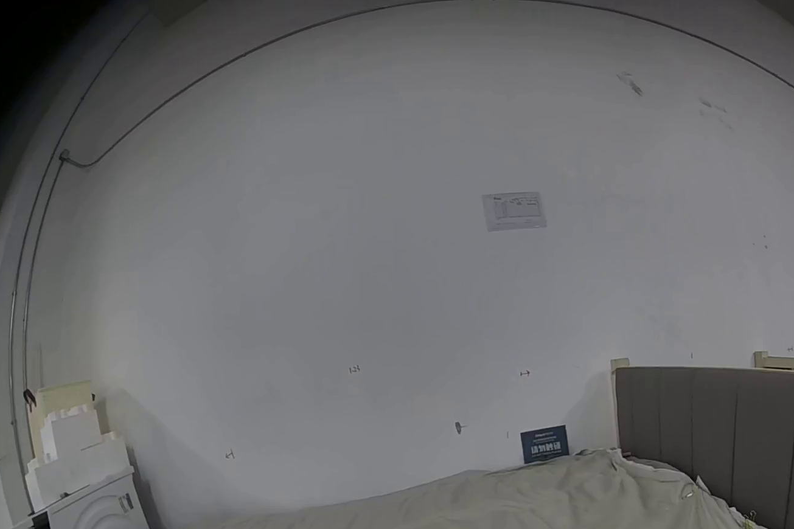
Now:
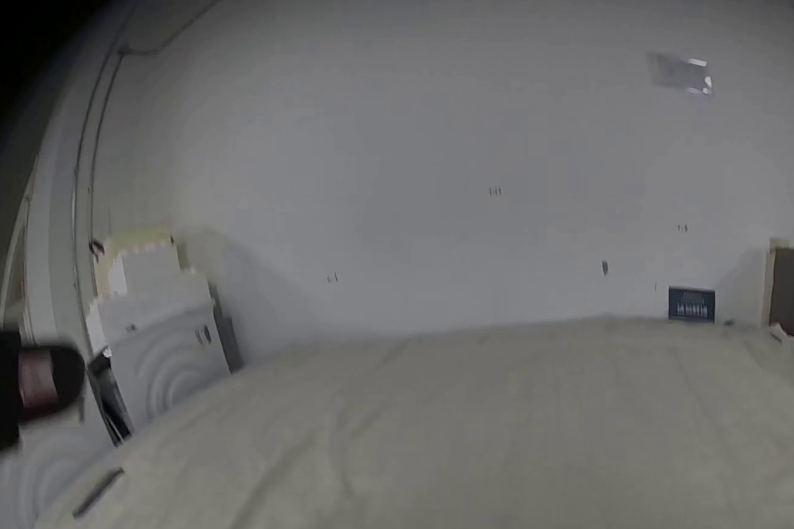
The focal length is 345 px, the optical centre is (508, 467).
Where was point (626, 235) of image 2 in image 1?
[472, 394]
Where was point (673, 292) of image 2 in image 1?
[526, 436]
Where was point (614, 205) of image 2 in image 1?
[458, 367]
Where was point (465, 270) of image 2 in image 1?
[338, 446]
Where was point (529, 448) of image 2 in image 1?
out of view
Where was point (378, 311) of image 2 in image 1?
[272, 486]
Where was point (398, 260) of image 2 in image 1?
[282, 440]
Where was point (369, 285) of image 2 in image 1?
[261, 462]
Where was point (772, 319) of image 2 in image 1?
[618, 441]
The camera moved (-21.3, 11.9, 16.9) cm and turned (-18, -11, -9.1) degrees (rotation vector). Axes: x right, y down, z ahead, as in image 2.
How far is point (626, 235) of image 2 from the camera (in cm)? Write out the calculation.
Same point in image 1: (472, 394)
Lens distortion: too large to triangulate
Depth ≈ 91.2 cm
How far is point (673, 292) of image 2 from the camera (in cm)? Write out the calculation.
Same point in image 1: (526, 436)
Lens distortion: too large to triangulate
Depth ≈ 99.0 cm
